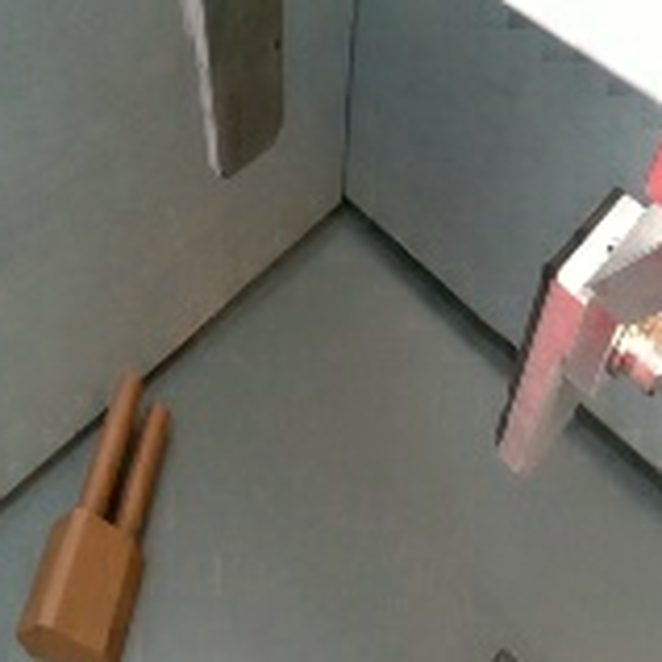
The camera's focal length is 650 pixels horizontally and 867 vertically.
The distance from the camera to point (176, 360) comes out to 36.2 cm.
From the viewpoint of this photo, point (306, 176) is 39.9 cm away.
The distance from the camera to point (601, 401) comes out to 32.8 cm.
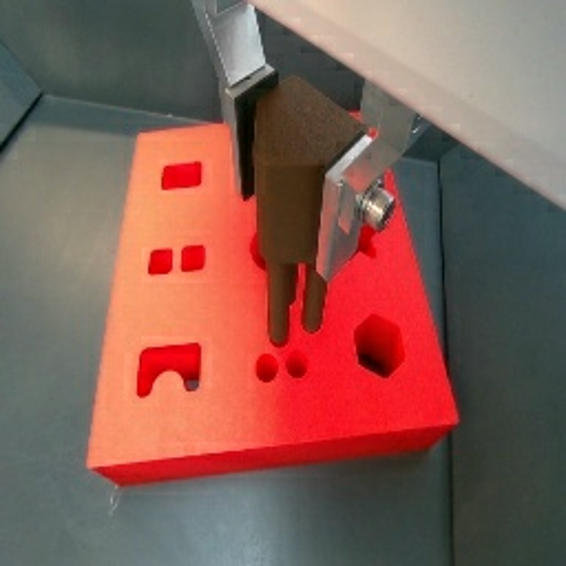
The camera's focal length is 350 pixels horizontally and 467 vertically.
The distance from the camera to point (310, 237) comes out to 14.2 cm.
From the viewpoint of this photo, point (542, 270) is 24.4 cm away.
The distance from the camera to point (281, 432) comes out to 21.1 cm.
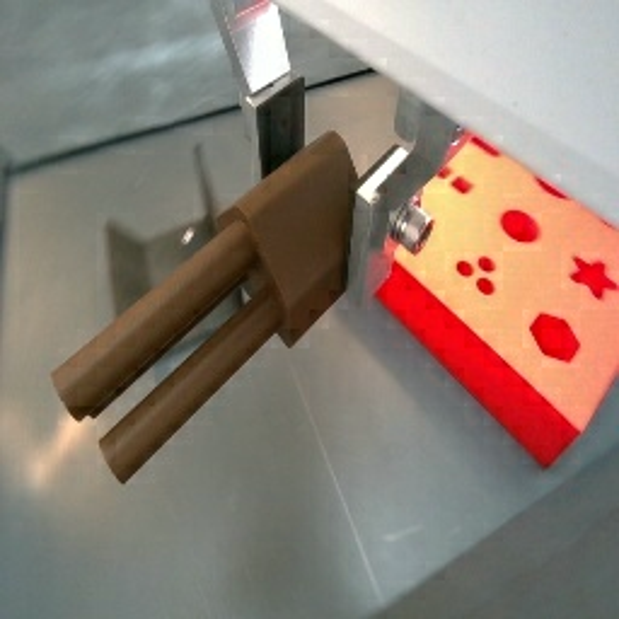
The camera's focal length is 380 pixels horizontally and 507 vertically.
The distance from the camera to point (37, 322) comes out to 35.9 cm.
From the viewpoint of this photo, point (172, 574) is 25.4 cm away.
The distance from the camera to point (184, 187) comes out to 45.7 cm.
